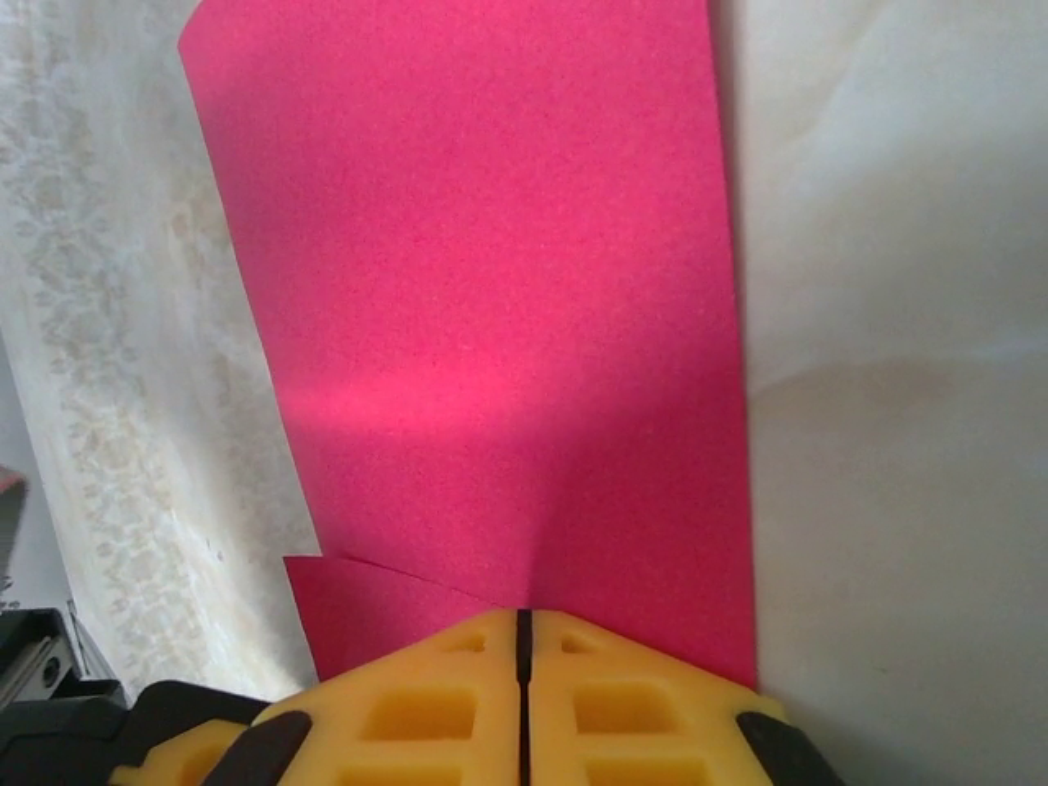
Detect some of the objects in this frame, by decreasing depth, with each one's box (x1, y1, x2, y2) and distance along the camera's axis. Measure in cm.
pink paper sheet: [287, 557, 496, 680]; 13.9 cm
pink paper sheet: [180, 0, 755, 683]; 8.4 cm

